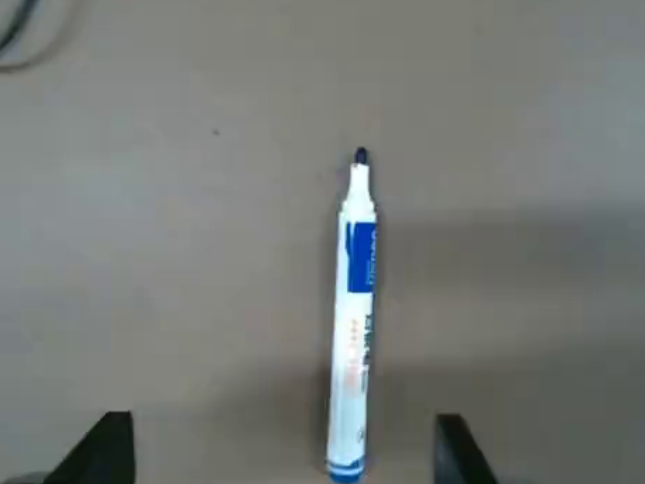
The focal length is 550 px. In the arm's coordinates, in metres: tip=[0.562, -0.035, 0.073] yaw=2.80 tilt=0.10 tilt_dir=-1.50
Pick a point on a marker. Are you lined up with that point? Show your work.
Marker: at (350, 327)
Spot straight below the gripper: (306, 362)
Gap right in the image ≈ 0.018 m
Gap up in the image ≈ 0.017 m
Image right, in the arm's axes = (cos(yaw), sin(yaw)) = (cos(2.80), sin(2.80)) = (-0.942, 0.335)
Image up, in the arm's axes = (-sin(yaw), cos(yaw)) = (-0.335, -0.942)
Move = gap right × image right + gap up × image up = 0.018 × (-0.942, 0.335) + 0.017 × (-0.335, -0.942) = (-0.023, -0.010) m
Target = tip + move = (0.562, -0.035) + (-0.023, -0.010) = (0.539, -0.045) m
Length of the move = √((-0.023)² + (-0.010)²) = 0.025 m
Lined up (within 0.02 m)? 0.025 ≥ 0.02, so no
